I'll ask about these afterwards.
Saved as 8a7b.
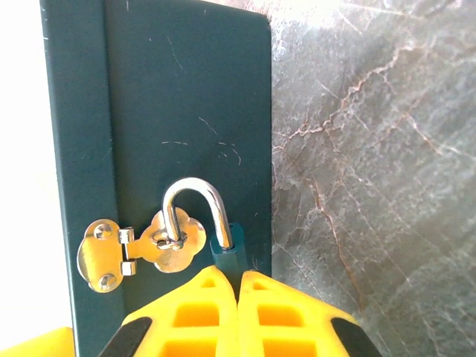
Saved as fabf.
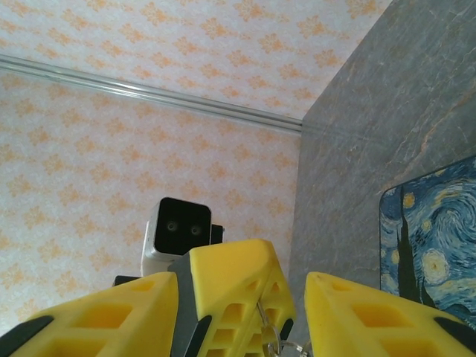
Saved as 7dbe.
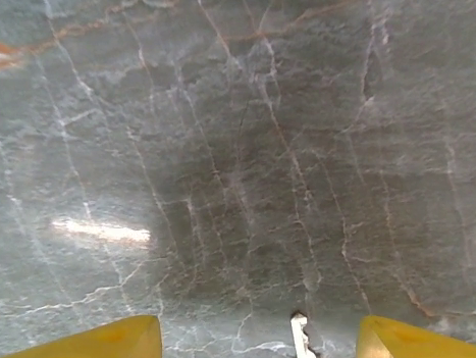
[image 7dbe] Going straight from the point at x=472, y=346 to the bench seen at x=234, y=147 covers 2.5 inches.
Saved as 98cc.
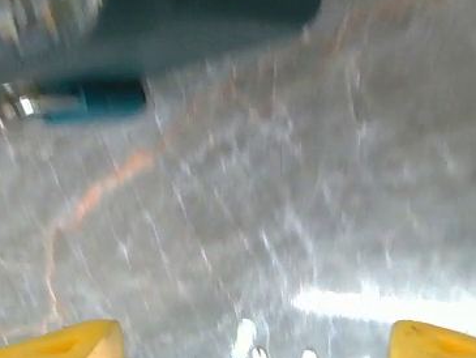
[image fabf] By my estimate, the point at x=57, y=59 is 30.6 inches from the camera.
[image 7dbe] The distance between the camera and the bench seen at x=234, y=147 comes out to 3.7 inches.
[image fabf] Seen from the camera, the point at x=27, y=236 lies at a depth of 27.8 inches.
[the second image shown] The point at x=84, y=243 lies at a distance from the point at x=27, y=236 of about 5.3 inches.
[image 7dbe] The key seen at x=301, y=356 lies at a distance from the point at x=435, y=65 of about 3.1 inches.
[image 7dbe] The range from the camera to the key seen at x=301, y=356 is 4.1 inches.
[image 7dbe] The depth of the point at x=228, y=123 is 3.6 inches.
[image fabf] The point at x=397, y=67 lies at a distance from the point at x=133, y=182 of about 25.9 inches.
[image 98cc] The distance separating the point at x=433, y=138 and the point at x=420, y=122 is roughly 0.2 inches.
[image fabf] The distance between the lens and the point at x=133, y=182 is 30.9 inches.
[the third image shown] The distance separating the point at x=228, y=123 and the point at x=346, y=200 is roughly 1.3 inches.
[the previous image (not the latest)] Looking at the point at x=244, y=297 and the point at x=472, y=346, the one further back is the point at x=244, y=297.
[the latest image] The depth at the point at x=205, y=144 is 6.6 inches.
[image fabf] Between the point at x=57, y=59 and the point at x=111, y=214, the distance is 17.5 inches.
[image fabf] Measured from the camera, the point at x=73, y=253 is 28.1 inches away.
